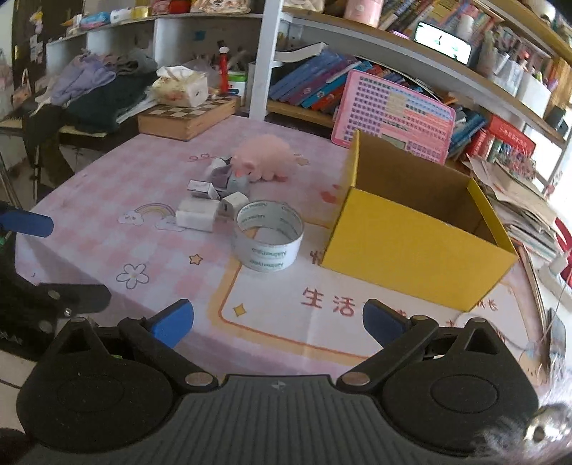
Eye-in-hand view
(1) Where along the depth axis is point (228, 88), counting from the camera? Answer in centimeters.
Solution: 69.4
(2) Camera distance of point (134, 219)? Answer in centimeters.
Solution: 34.1
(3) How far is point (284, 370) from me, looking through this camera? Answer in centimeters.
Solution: 23.5
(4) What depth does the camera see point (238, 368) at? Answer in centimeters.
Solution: 23.9
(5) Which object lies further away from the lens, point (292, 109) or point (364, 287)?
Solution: point (292, 109)
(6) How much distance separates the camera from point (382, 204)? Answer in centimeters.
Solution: 25.2
